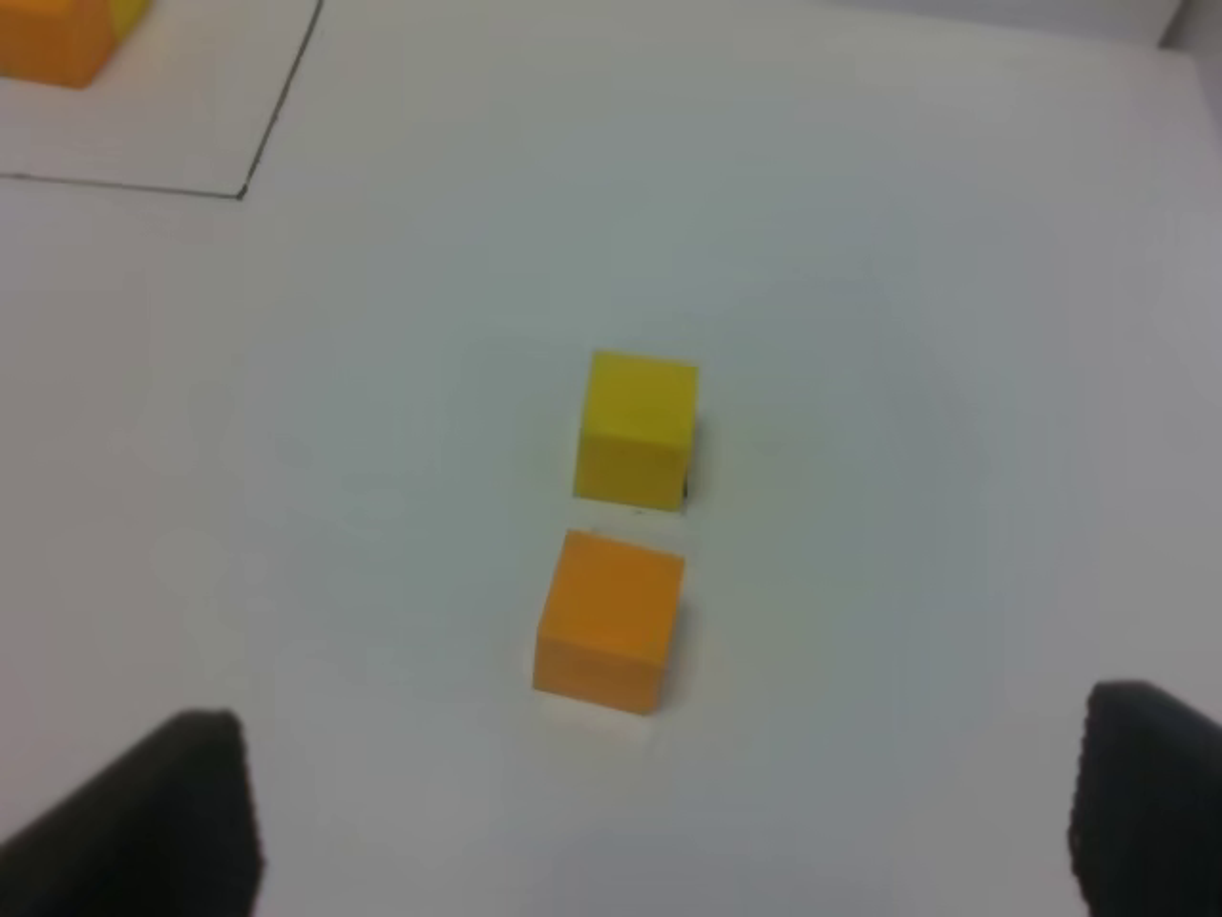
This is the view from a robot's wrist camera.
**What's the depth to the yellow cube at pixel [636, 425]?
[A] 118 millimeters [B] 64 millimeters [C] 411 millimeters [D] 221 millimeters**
C

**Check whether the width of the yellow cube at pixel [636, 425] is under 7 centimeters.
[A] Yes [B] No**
A

